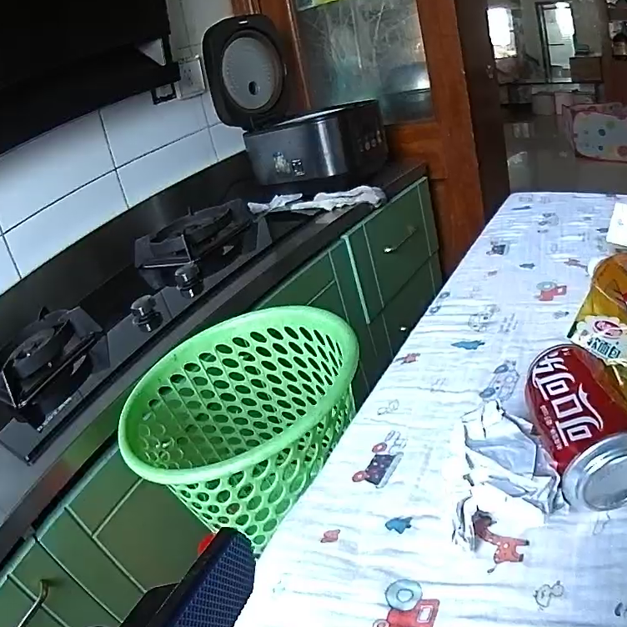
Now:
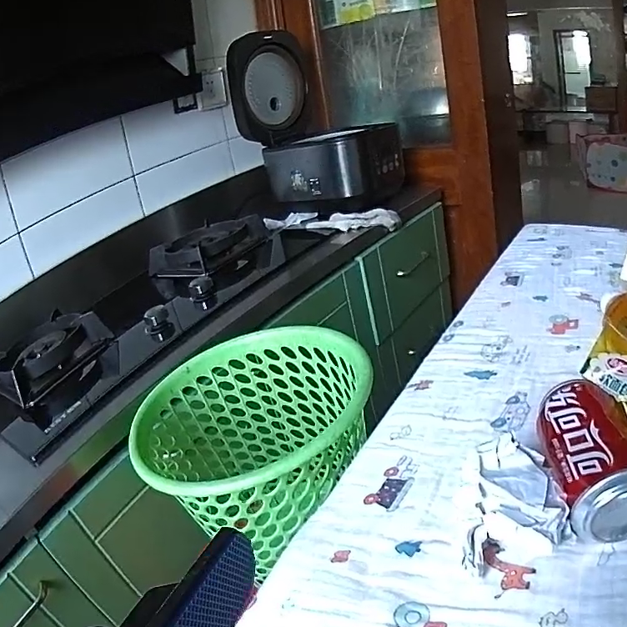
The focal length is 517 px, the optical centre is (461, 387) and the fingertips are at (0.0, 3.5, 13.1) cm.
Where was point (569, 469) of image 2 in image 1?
[559, 436]
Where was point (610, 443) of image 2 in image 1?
[600, 407]
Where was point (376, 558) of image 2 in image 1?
[366, 536]
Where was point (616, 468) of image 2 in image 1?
[607, 433]
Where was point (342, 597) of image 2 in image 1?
[332, 578]
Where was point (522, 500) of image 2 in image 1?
[510, 470]
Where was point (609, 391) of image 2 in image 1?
[597, 354]
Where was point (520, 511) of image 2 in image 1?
[509, 481]
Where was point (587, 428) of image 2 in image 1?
[575, 393]
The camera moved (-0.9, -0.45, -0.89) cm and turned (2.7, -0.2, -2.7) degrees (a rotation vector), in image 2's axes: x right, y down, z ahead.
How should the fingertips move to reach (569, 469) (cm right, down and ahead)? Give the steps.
Same point in image 1: (559, 436)
Lens distortion: too large to triangulate
Depth ≈ 31.0 cm
Right of the camera ≈ 6.7 cm
Down from the camera ≈ 5.0 cm
Offset = (right, down, depth) − fingertips = (6.7, 5.0, 31.0) − (0.0, 3.5, 13.1) = (6.7, 1.5, 17.9) cm
If I closed now, would that point be between the fingertips? no
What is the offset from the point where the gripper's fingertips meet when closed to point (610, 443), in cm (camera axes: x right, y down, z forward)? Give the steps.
Same point in image 1: (600, 407)
Lens distortion: small
With the camera's turn undone = (600, 407) rotated by (-2.7, 0.2, 2.7) degrees = (601, 438)
Shift in x = 601 − 610 = -9 px, too small to triangulate
Depth ≈ 30.4 cm
Right of the camera ≈ 9.1 cm
Down from the camera ≈ 3.4 cm
Offset = (right, down, depth) − fingertips = (9.1, 3.4, 30.4) − (0.0, 3.5, 13.1) = (9.1, -0.1, 17.3) cm
If I closed now, would that point be between the fingertips? no
